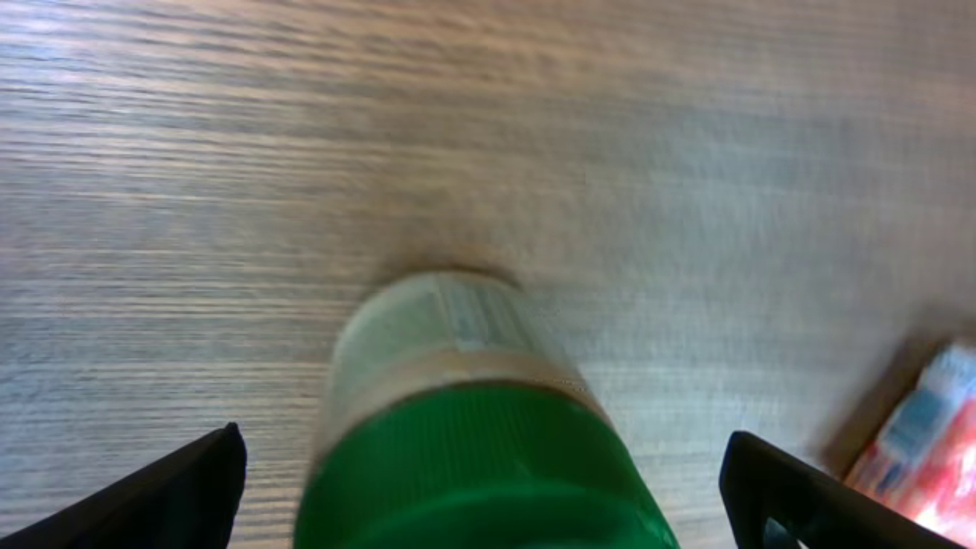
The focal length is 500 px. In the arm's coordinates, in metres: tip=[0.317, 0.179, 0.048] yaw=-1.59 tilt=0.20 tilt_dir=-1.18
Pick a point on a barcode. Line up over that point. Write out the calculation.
Barcode: at (912, 432)
Going straight down, the gripper lands at: (447, 323)
Offset right in the picture ≈ 0.172 m
Offset up in the picture ≈ -0.053 m
Picture right, in the arm's axes = (cos(yaw), sin(yaw)) = (cos(-1.59), sin(-1.59)) = (-0.019, -1.000)
Picture up, in the arm's axes = (-sin(yaw), cos(yaw)) = (1.000, -0.019)
Move = offset right · picture right + offset up · picture up = 0.172 · (-0.019, -1.000) + (-0.053) · (1.000, -0.019) = (-0.056, -0.171) m
Target = tip + move = (0.317, 0.179) + (-0.056, -0.171) = (0.261, 0.008) m
Length of the move = √((-0.056)² + (-0.171)²) = 0.180 m
Already lined up (within 0.02 m)? 0.180 ≥ 0.02, so no
